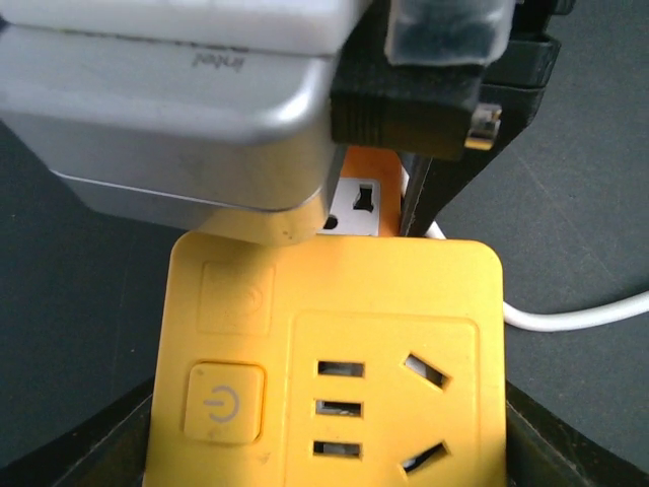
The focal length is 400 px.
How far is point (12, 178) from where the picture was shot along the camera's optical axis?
18.7cm

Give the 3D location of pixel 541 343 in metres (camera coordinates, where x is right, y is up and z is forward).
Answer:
(0.092, -0.041, 0.168)

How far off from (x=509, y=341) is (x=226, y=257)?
13.9cm

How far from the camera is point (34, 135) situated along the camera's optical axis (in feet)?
0.149

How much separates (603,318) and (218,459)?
166mm

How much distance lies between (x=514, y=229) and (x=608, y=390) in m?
0.076

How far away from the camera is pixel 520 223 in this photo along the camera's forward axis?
6.91 inches

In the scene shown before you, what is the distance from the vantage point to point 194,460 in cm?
7.2

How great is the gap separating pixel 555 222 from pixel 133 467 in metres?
0.179

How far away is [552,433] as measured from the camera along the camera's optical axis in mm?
63

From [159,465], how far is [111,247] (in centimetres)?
13.4

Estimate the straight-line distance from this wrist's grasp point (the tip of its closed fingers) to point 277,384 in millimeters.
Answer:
27

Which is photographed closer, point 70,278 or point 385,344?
point 385,344

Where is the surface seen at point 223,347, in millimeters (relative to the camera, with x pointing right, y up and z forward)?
(-19, -19, 74)

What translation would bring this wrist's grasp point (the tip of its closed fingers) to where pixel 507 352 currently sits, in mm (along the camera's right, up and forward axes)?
(77, -12, 72)

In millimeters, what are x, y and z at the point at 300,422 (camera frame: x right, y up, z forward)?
(-4, -31, 71)

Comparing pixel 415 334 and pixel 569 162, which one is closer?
pixel 415 334

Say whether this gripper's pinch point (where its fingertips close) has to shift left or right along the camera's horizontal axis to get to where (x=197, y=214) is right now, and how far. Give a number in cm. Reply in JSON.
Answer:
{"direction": "left", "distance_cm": 1.9}

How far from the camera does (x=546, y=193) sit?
177 millimetres

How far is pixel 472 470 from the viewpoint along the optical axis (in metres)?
0.069

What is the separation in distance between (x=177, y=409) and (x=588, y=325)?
0.547 feet

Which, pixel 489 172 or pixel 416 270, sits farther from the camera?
pixel 489 172

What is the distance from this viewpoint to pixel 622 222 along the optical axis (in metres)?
0.174

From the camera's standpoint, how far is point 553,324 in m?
0.166

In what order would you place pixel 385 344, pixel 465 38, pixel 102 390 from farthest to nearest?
pixel 102 390 → pixel 385 344 → pixel 465 38

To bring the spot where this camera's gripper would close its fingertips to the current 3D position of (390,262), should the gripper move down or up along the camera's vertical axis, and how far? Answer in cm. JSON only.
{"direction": "up", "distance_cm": 3.0}

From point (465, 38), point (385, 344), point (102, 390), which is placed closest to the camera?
point (465, 38)
